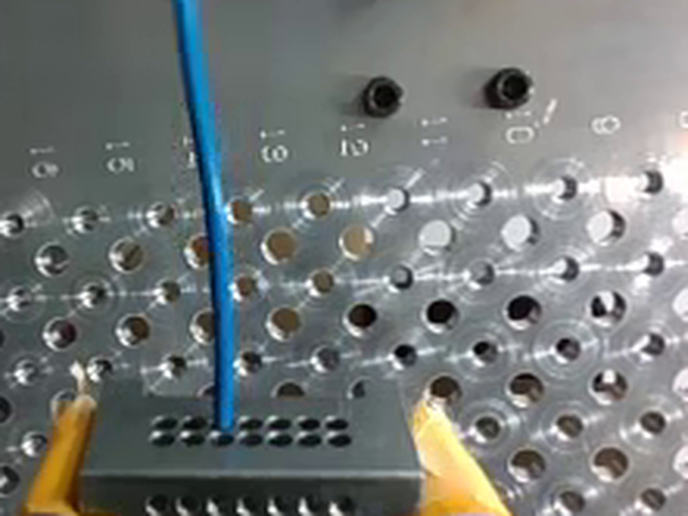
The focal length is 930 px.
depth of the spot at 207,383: 0.244 m
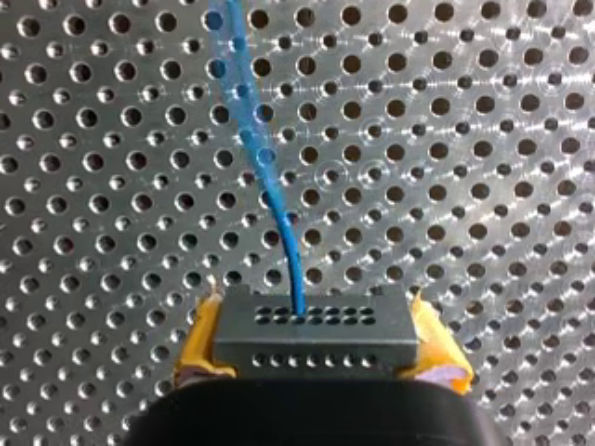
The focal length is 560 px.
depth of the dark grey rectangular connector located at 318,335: 0.111 m
